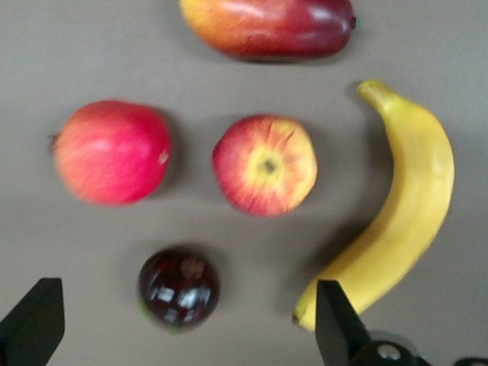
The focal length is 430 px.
[request] How far sideways must you move the gripper to be aligned with the apple seen at <263, 155>?
[reply] right by 40 millimeters
[request] How far apart sideways are the gripper tips and the dark round fruit, and in what direction?
[reply] left by 15 millimeters
[request] The banana right of the gripper?
[reply] yes
[request] Teleop check — nudging the hand 67 millimeters forward, would it still be short of the dark round fruit?
[reply] yes
[request] What up/down adjustment of the end effector, in its own frame, centers it on the apple seen at <263, 155>?
[reply] up by 43 millimeters
[request] how far till the fingertips are even with the apple seen at <263, 155>
[reply] about 114 millimeters
[request] How far ahead of the fingertips, in the direction they point, is the banana?
[reply] about 137 millimeters
